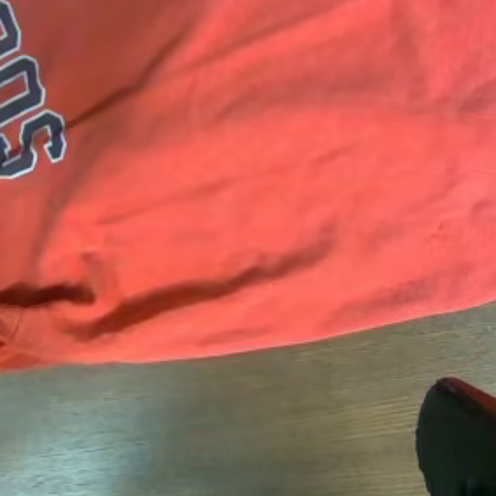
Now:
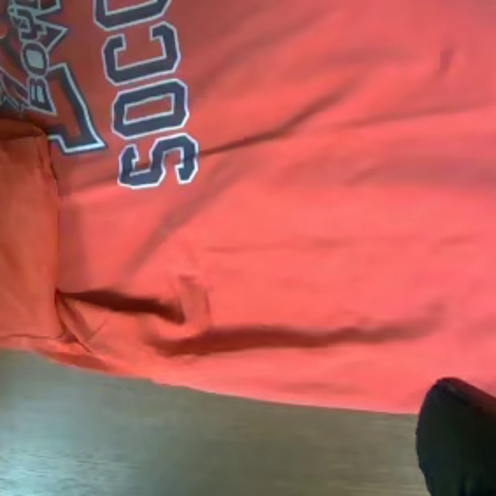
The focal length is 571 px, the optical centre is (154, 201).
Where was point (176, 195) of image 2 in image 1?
[53, 175]
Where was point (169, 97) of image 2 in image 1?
[22, 76]
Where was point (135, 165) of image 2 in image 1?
[8, 154]
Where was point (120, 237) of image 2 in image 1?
[13, 231]
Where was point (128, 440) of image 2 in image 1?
[80, 424]
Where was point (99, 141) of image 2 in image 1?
out of view
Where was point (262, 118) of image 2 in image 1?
[115, 76]
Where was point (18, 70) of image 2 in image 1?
out of view
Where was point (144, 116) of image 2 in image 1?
[4, 102]
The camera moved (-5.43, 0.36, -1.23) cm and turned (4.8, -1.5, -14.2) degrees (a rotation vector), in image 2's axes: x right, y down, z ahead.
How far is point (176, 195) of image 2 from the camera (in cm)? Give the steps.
Same point in image 1: (53, 175)
Lens distortion: small
Corrected for the turn = (53, 175) rotated by (-4.8, 1.5, 14.2) degrees = (72, 200)
Shift in x = 72 - 176 = -104 px
Pixels from centre = 72 - 154 = -82 px
Depth = (focal length * move right - pixels from centre * move ahead) / shift = (571 * (-5.43) - (-82) * (-1.23)) / (-104) = (-3100.53 - 100.86) / (-104) = -3201.39 / (-104) = 30.8 cm
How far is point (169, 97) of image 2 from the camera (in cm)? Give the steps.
Same point in image 1: (22, 76)
Lens distortion: small
Corrected for the turn = (22, 76) rotated by (-4.8, 1.5, 14.2) degrees = (68, 99)
Shift in x = 68 - 169 = -101 px
Pixels from centre = 68 - 154 = -86 px
Depth = (focal length * move right - pixels from centre * move ahead) / shift = (571 * (-5.43) - (-86) * (-1.23)) / (-101) = (-3100.53 - 105.78) / (-101) = -3206.31 / (-101) = 31.7 cm
